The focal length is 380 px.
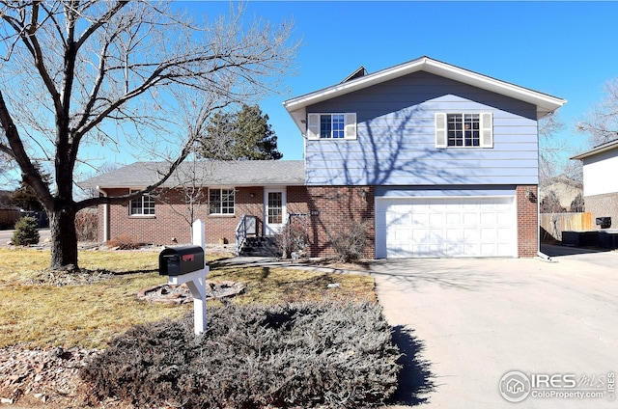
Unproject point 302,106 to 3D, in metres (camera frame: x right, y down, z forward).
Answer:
(-0.21, -3.26, 12.65)

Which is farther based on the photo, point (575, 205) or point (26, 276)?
point (575, 205)

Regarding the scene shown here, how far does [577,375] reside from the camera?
404 centimetres

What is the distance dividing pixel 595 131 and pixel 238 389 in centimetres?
3641

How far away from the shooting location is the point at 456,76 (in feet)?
41.0

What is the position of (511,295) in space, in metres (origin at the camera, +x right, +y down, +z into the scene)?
(3.96, 1.79, 7.46)

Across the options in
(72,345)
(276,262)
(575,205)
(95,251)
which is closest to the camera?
(72,345)

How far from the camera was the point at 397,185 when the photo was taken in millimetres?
12695

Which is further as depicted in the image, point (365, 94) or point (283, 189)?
point (283, 189)

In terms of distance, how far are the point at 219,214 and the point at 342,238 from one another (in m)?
7.09

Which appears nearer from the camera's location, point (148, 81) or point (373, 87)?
point (148, 81)

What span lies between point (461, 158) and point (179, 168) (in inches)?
400

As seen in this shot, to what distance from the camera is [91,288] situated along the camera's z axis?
8023 millimetres

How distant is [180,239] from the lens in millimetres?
16766

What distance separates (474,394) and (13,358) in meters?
4.99

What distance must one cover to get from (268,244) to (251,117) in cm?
971

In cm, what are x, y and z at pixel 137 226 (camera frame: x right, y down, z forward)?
(-760, 96, 1689)

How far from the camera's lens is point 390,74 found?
12383mm

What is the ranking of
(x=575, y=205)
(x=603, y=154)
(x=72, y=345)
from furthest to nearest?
(x=575, y=205), (x=603, y=154), (x=72, y=345)

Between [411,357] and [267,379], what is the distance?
205 cm

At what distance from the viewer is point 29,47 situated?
27.1 ft

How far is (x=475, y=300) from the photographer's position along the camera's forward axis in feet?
23.2

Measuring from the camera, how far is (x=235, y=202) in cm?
1670
